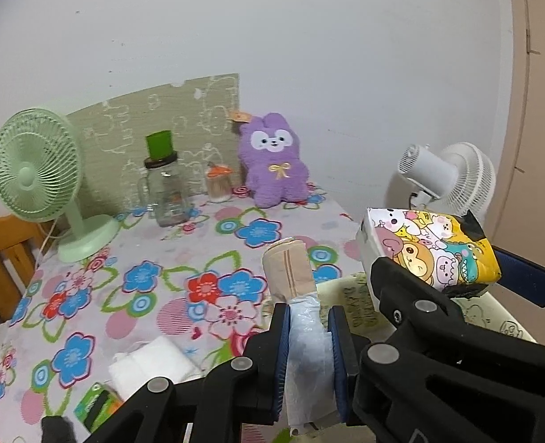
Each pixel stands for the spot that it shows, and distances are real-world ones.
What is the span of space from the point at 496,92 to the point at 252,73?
0.954 metres

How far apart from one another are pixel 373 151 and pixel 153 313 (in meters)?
0.695

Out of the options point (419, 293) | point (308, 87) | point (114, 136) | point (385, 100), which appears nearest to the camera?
point (419, 293)

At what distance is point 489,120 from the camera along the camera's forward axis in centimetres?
78.0

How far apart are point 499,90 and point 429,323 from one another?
3.887ft

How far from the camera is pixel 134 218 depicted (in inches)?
23.32

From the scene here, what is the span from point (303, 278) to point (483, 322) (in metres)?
0.189

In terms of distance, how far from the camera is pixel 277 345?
8.1cm

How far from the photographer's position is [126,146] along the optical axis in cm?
57.0

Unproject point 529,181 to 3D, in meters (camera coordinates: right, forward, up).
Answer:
(0.984, 0.700, 0.183)

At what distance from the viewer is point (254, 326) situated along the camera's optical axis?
305 mm

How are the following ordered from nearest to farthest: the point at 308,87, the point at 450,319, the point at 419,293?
the point at 450,319
the point at 419,293
the point at 308,87

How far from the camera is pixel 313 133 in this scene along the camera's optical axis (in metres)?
0.679

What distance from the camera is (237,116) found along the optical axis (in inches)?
23.45

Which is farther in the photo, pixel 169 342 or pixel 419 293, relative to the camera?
pixel 169 342

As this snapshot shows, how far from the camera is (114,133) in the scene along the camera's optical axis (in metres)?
0.546

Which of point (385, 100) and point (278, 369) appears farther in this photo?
point (385, 100)

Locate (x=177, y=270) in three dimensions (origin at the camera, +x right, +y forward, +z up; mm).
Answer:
(-153, 414, -75)

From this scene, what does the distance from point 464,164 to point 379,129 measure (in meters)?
0.262

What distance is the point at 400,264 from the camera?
108 mm

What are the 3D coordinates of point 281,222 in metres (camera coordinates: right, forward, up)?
(0.016, 0.513, -0.002)

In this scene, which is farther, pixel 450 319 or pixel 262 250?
pixel 262 250

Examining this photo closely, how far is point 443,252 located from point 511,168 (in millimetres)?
1136
